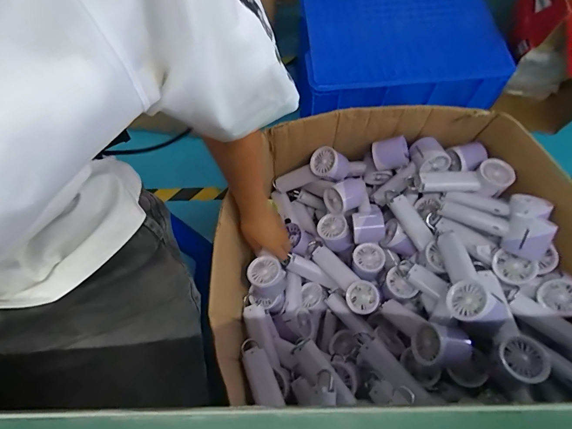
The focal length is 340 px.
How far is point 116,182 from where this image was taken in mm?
342

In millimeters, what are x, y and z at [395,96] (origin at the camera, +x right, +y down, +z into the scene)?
(281, -302, 869)

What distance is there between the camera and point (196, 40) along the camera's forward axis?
0.228 metres

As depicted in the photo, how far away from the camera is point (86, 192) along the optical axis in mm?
324

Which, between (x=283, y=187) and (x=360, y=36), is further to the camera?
(x=360, y=36)

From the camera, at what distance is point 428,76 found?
837mm

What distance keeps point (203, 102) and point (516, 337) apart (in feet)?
1.774

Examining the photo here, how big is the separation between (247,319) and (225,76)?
0.469 meters

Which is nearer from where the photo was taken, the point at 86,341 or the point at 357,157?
the point at 86,341

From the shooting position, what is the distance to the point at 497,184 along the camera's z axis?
633 millimetres

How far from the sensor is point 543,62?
3.395ft

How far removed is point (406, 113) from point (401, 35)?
16.87 inches

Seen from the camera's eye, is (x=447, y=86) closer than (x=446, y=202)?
No

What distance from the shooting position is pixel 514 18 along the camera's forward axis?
0.964m

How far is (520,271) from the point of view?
55.3 centimetres

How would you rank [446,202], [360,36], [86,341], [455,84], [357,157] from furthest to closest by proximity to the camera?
1. [360,36]
2. [455,84]
3. [357,157]
4. [446,202]
5. [86,341]

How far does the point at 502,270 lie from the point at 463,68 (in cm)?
53.6

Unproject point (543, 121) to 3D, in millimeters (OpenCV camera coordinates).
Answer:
(841, -304, 1113)

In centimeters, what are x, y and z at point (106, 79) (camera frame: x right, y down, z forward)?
(-10.6, -8.0, 20.2)

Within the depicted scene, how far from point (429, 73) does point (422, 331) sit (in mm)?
626

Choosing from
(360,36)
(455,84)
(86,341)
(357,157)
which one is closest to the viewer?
(86,341)

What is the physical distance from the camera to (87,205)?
0.325 m

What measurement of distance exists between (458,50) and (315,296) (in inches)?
27.83
